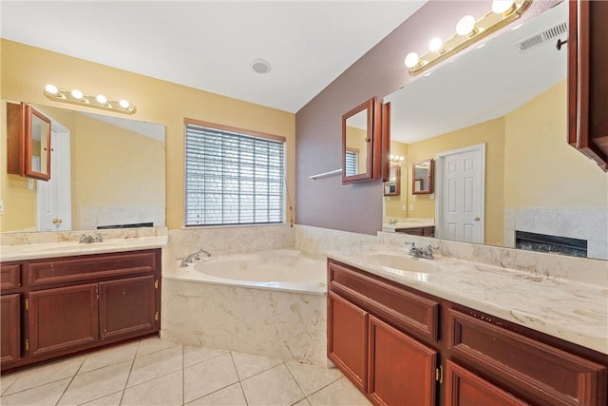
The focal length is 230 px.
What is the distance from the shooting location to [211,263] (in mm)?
2383

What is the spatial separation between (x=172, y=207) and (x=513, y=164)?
9.33ft

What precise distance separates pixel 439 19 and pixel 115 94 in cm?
283

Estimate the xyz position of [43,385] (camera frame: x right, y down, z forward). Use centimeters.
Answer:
(-166, 116, 144)

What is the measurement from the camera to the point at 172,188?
97.4 inches

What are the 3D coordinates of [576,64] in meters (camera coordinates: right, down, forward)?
(0.75, -0.38, 0.62)

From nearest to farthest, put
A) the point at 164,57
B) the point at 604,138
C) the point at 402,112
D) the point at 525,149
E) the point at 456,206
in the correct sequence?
the point at 604,138
the point at 525,149
the point at 456,206
the point at 402,112
the point at 164,57

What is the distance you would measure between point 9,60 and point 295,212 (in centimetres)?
297

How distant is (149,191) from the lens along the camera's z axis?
2.35 m

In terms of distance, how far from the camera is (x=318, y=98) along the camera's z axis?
268 centimetres

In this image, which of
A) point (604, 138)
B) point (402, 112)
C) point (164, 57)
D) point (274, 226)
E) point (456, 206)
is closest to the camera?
point (604, 138)

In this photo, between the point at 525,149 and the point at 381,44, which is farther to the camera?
the point at 381,44

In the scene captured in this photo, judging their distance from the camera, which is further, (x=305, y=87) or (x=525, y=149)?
(x=305, y=87)

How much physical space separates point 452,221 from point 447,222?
0.10 ft

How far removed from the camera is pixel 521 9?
3.60 feet

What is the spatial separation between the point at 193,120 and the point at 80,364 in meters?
2.33

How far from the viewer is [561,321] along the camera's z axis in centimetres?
62

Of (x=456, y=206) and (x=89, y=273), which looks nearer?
(x=456, y=206)

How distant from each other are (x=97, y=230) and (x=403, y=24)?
10.3ft

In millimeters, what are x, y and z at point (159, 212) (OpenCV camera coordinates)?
(-1533, 100, 2385)

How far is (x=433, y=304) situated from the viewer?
0.92 meters

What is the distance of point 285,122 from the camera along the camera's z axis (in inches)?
124

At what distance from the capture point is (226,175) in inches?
112
